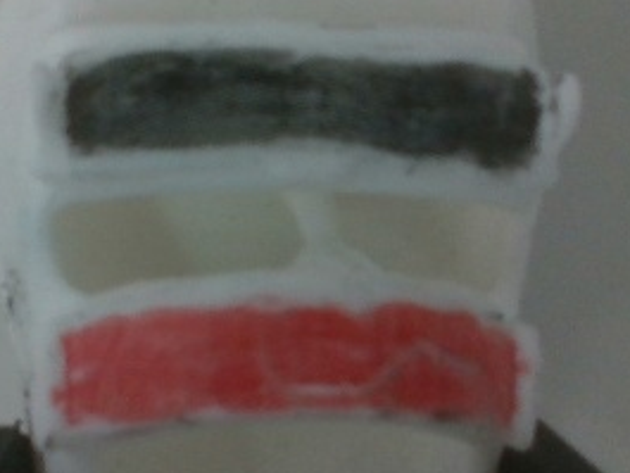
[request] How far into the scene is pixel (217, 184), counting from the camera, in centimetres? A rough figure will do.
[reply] 9 cm
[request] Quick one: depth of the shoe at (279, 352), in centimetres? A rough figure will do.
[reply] 9 cm
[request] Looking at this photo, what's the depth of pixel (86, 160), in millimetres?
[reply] 86 mm
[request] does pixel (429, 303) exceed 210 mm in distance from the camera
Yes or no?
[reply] No
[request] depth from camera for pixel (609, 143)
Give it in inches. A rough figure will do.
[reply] 6 in
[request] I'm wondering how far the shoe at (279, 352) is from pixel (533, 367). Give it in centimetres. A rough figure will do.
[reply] 7 cm
